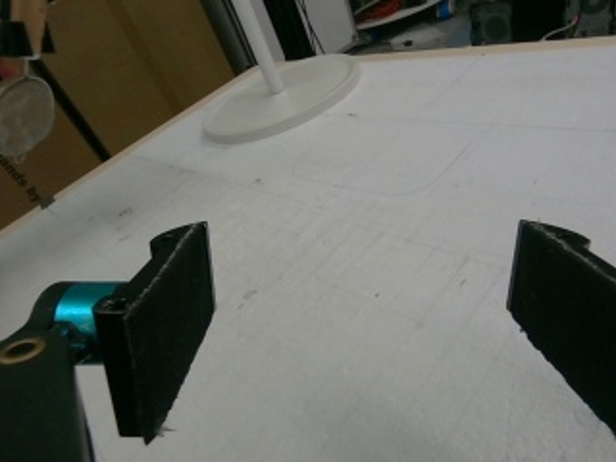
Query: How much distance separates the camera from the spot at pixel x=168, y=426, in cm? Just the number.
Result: 21.0
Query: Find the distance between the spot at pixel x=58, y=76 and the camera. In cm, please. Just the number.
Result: 171.5
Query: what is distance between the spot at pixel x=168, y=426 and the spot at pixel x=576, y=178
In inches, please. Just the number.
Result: 10.2
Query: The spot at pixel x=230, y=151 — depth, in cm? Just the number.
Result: 46.5
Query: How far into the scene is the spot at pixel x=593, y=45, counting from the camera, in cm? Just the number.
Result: 34.8
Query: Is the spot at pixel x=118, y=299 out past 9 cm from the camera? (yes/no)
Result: no
